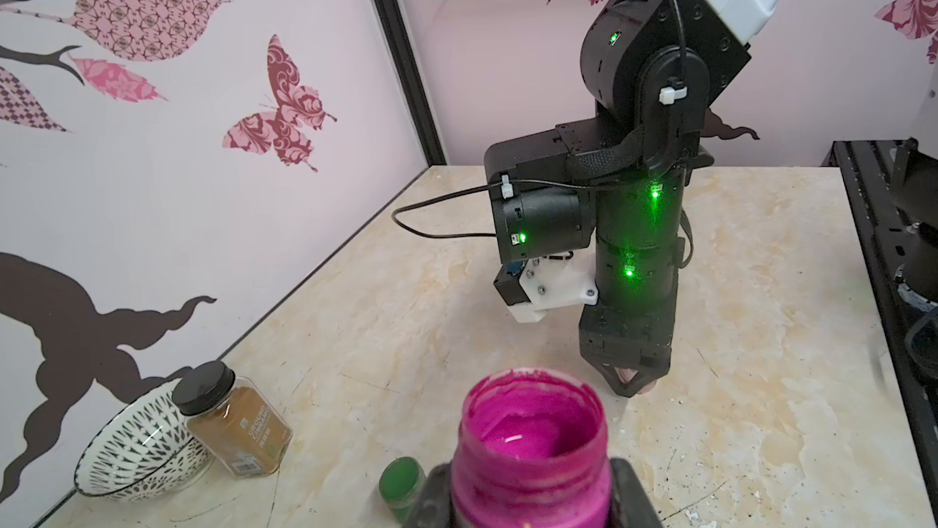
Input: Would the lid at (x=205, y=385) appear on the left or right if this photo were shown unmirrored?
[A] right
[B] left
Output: [B]
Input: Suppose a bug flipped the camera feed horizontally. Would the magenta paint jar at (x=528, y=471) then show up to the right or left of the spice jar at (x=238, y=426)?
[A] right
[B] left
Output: [B]
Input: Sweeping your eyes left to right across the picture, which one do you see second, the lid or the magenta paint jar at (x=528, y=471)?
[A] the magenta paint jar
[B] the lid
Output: [A]
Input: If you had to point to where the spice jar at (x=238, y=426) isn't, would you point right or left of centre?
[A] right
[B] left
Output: [A]
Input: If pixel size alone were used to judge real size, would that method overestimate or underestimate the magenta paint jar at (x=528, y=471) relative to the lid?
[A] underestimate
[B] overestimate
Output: [B]
